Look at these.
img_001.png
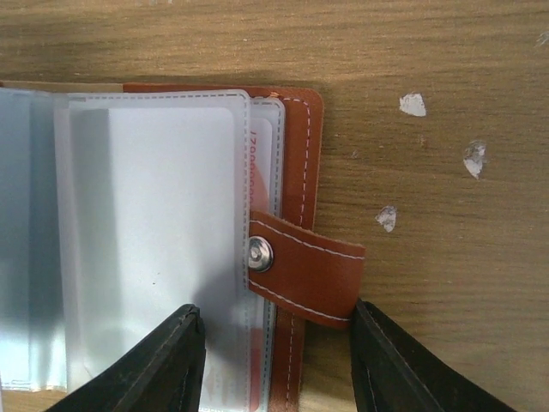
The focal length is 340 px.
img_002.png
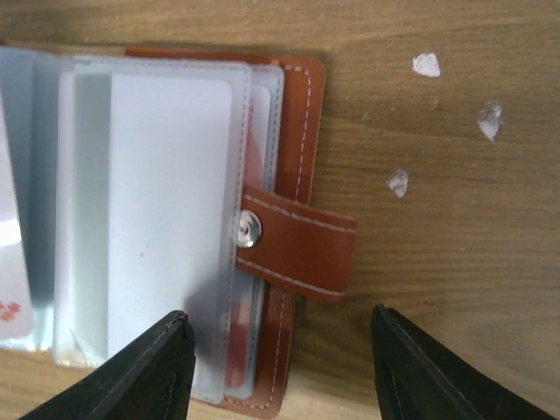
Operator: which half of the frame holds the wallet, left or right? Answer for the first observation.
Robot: left
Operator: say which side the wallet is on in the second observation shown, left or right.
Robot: left
